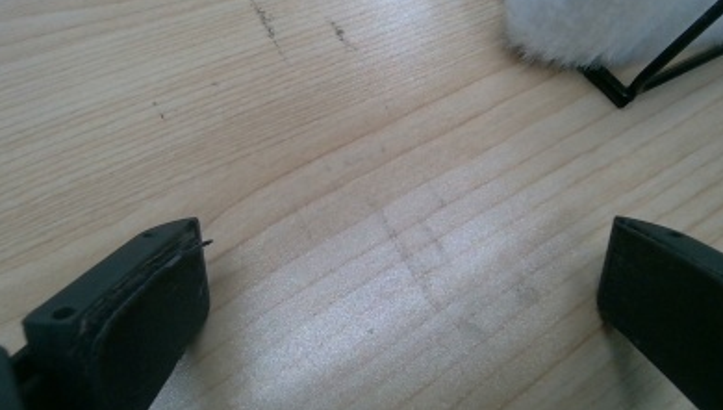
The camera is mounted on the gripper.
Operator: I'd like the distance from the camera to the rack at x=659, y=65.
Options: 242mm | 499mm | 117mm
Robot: 117mm
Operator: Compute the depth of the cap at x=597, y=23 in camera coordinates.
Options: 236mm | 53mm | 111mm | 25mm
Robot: 111mm
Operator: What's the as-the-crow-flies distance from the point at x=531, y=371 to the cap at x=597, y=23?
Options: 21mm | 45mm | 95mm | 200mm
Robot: 95mm
